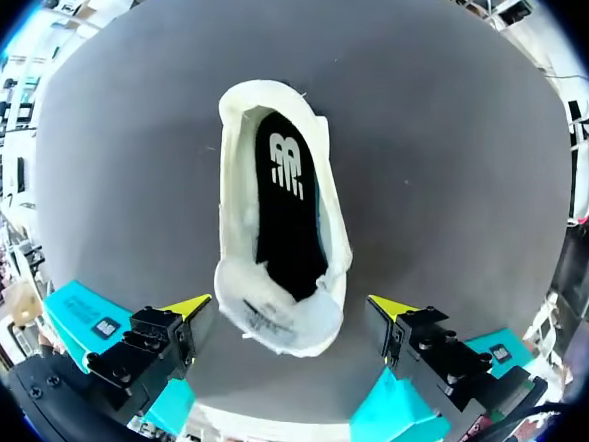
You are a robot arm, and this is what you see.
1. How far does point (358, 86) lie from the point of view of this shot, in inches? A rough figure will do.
It's 8 in away.
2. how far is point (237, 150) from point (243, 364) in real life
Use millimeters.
That's roughly 345 mm.
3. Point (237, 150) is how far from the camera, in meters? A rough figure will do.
I'd estimate 0.15 m.
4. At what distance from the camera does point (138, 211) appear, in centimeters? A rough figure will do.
It's 25 cm away.
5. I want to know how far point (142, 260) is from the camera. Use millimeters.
Looks like 267 mm.
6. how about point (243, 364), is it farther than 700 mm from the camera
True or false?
false
